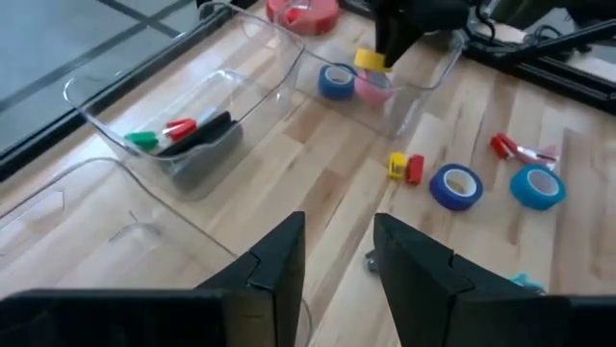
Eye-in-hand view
Question: how wide would u say the blue tape roll @ (x=456, y=186) is
Give it in centimetres. Round it. Tell me briefly.
Answer: The width across the blue tape roll @ (x=456, y=186) works out to 6 cm.

Question: Estimate depth: the blue tape roll @ (x=456, y=186). Give it in centimetres. Round it. Tell me briefly.
Answer: From where the picture was taken, the blue tape roll @ (x=456, y=186) is about 43 cm away.

